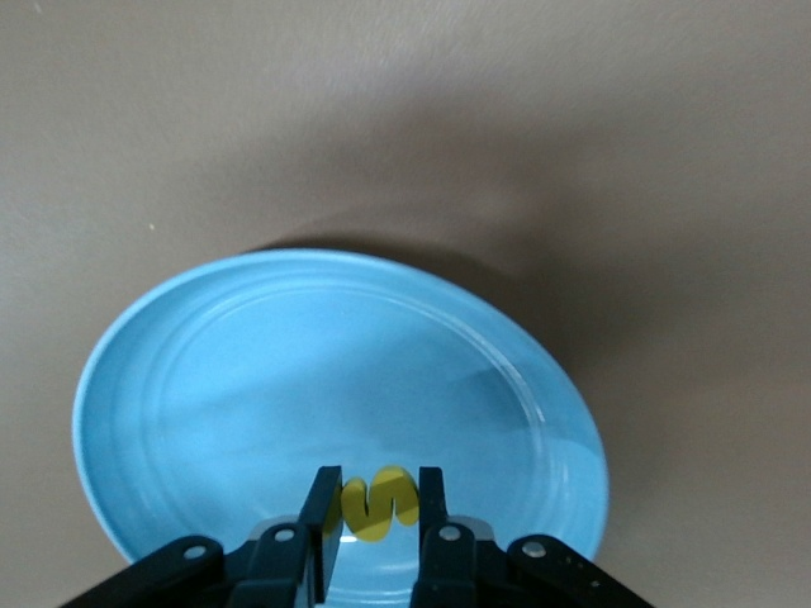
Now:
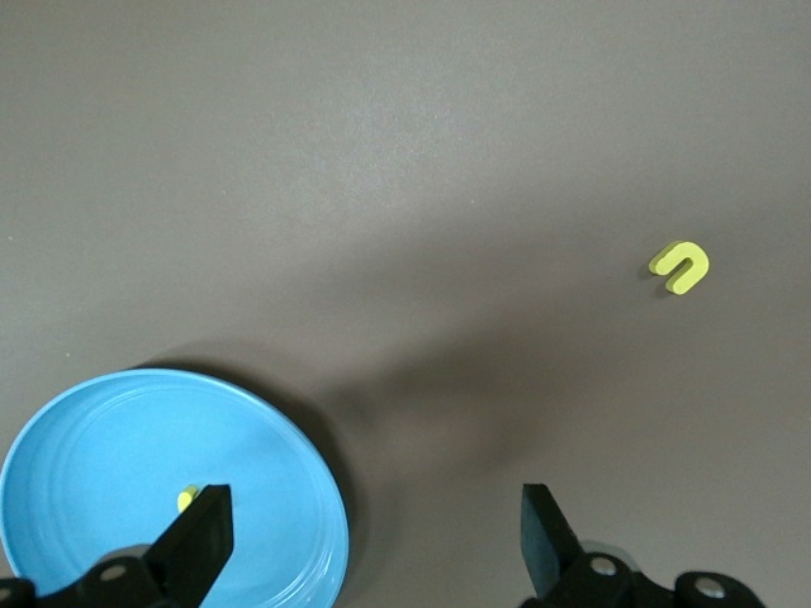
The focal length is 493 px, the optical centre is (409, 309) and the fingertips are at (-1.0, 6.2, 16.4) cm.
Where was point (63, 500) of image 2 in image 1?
[164, 434]
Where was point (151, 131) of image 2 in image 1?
out of view
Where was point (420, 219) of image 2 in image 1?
out of view
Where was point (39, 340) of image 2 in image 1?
[105, 201]
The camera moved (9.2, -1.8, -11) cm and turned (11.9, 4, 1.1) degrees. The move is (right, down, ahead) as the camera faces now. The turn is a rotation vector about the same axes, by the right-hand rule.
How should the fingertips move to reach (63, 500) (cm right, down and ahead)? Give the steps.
In image 1: (164, 434)
Lens distortion: small
Corrected for the turn = (164, 434) rotated by (-11.9, -4, -1.1) degrees = (100, 565)
Shift in y = 565 - 500 = 65 px
Pixels from centre = 565 - 309 = 256 px
Depth = (focal length * move down - pixels from centre * move ahead) / shift = (493 * (-1.8) - 256 * (-11)) / 65 = (-887.4 - (-2816)) / 65 = 1928.6 / 65 = 29.7 cm
Right of the camera ~ -21.1 cm
Down from the camera ~ 11.7 cm
From the fingertips = (right, down, depth) - fingertips = (-21.1, 11.7, 29.7) - (-1.0, 6.2, 16.4) = (-20.1, 5.5, 13.3) cm
Would the fingertips close on that exact spot? no
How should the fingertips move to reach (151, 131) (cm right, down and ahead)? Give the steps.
In image 1: out of view, so can't triangulate
Depth by eye ~ 25.2 cm
Right of the camera ~ -13.3 cm
Down from the camera ~ -9.2 cm
From the fingertips = (right, down, depth) - fingertips = (-13.3, -9.2, 25.2) - (-1.0, 6.2, 16.4) = (-12.3, -15.4, 8.8) cm
Would the fingertips close on that exact spot? no
